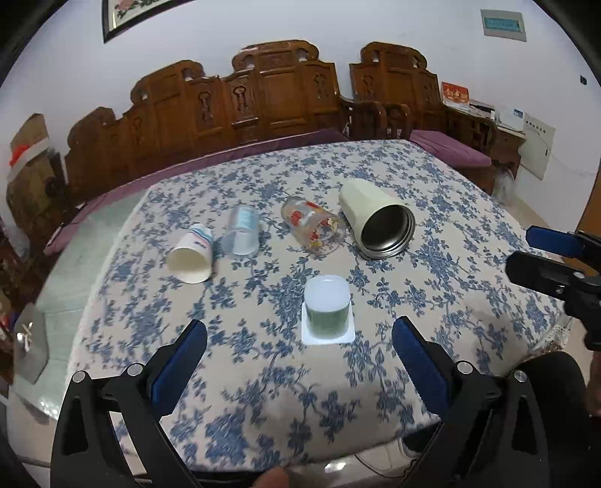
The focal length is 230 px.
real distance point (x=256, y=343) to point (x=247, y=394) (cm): 6.5
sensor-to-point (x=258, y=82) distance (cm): 108.0
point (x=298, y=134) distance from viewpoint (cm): 125.9
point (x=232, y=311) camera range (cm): 29.6
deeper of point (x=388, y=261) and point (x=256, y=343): point (x=388, y=261)
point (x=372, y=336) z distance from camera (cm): 25.0
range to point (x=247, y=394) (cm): 21.3
